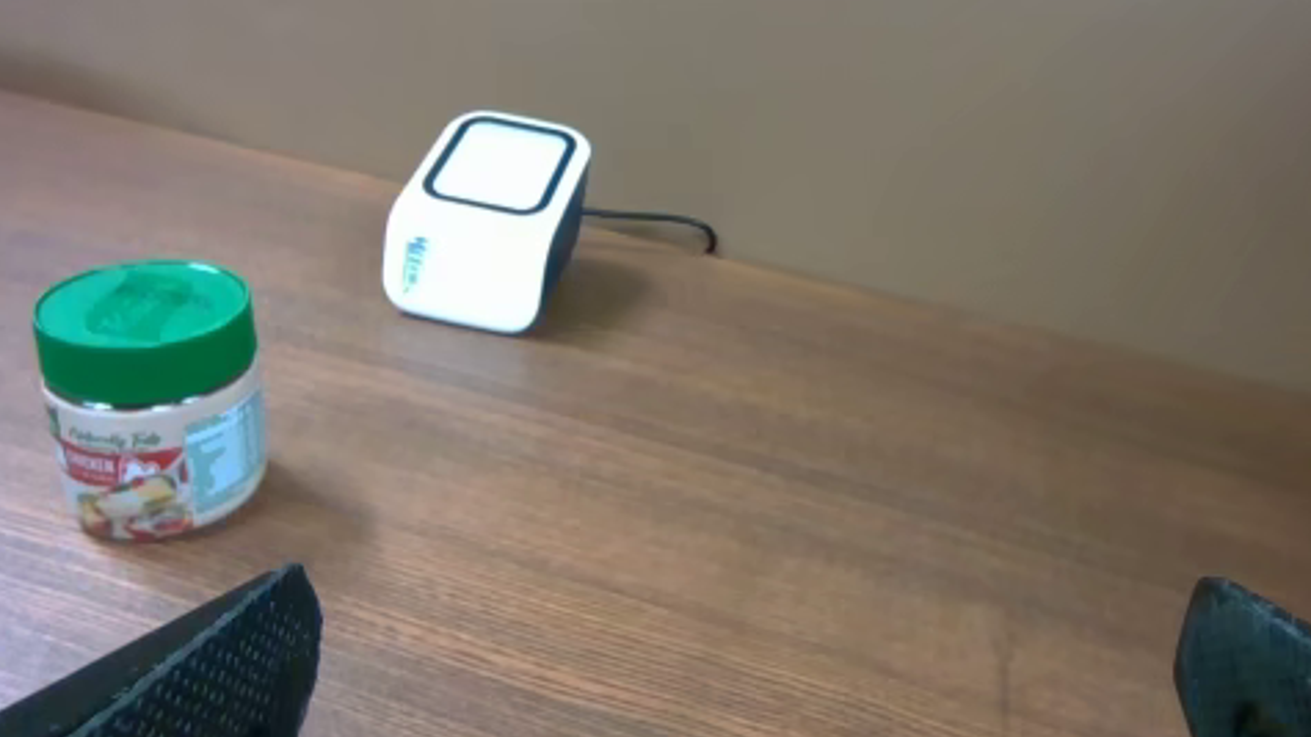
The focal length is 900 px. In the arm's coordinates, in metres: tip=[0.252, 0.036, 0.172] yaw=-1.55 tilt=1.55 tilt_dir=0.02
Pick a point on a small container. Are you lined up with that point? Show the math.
Small container: pixel (144, 338)
Where the gripper would land if lowered straight down: below the picture
Offset right in the picture ≈ -0.187 m
Offset up in the picture ≈ 0.186 m
Picture right, in the arm's axes = (cos(yaw), sin(yaw)) = (cos(-1.55), sin(-1.55)) = (0.021, -1.000)
Picture up, in the arm's axes = (-sin(yaw), cos(yaw)) = (1.000, 0.021)
Move = offset right × picture right + offset up × picture up = -0.187 × (0.021, -1.000) + 0.186 × (1.000, 0.021) = (0.182, 0.191) m
Target = tip + move = (0.252, 0.036) + (0.182, 0.191) = (0.434, 0.227) m
Length of the move = √(0.182² + 0.191²) = 0.264 m
Lined up (within 0.02 m)? 0.264 ≥ 0.02, so no
